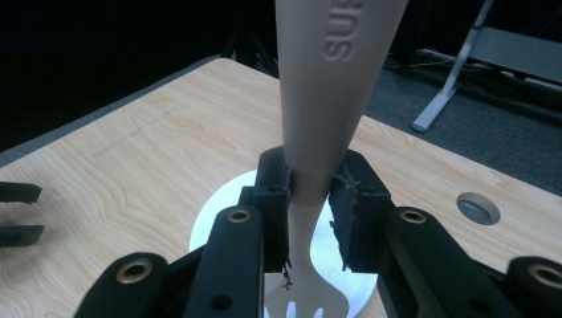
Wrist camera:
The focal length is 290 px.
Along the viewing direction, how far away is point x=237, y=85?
22.0 inches
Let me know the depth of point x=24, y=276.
11.8 inches
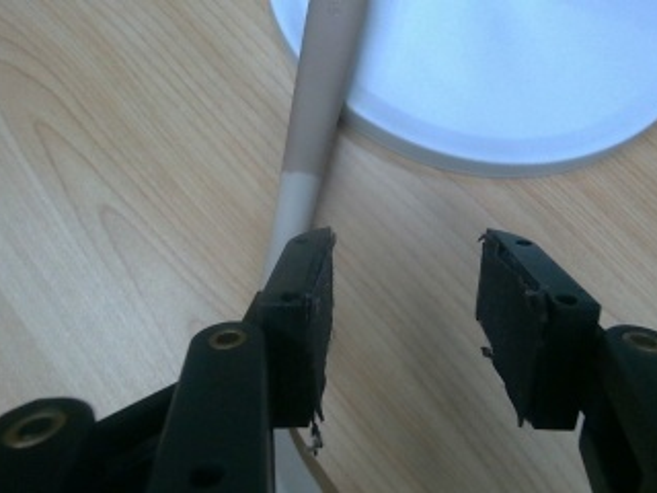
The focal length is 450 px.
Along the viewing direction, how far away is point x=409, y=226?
7.1 inches
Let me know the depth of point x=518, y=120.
7.1 inches
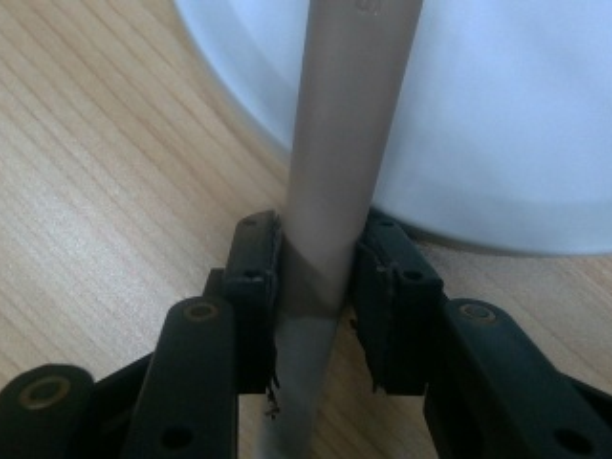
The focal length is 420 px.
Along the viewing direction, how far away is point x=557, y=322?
4.6 inches
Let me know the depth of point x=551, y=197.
4.2 inches
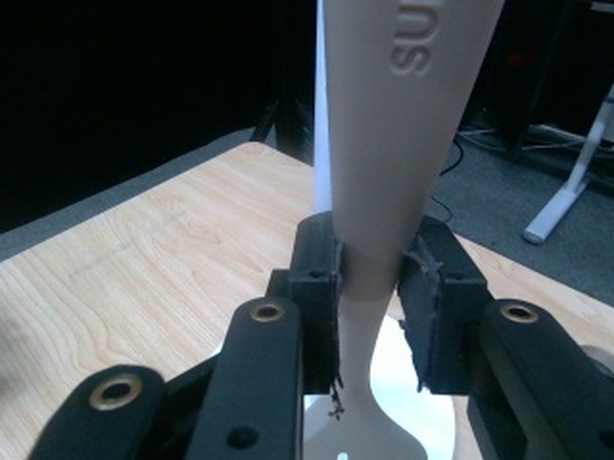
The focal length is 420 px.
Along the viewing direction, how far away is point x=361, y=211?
3.1 inches
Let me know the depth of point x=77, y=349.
15.4 inches
